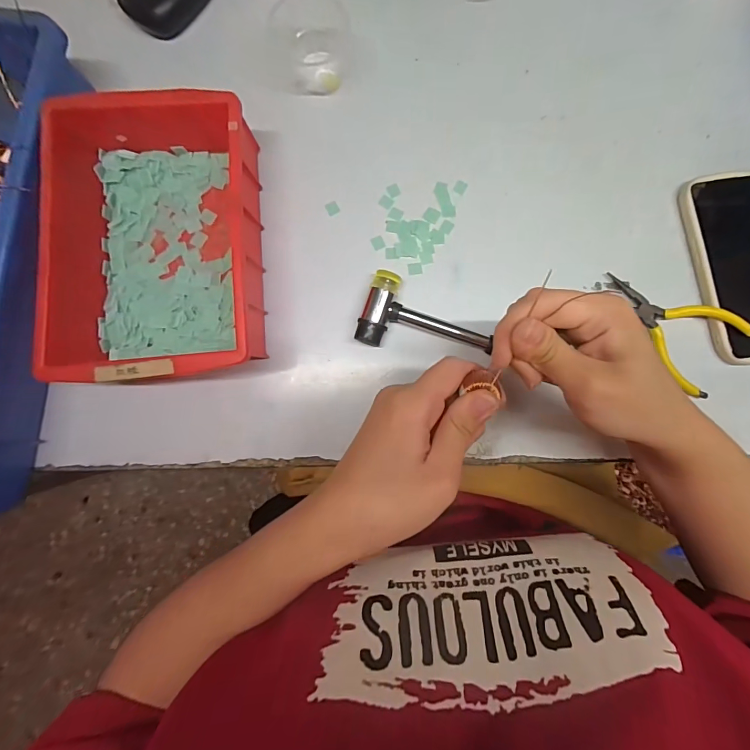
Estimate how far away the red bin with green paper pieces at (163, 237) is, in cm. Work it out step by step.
Edge pixels: (145, 91), (145, 380)
Actual span ≈ 21.6 cm
Apparent span = 380 - 91 = 289 px
Focal length ≈ 390 px
Depth = focal length × actual span / apparent span = 390 × 21.6 / 289 = 29.1 cm
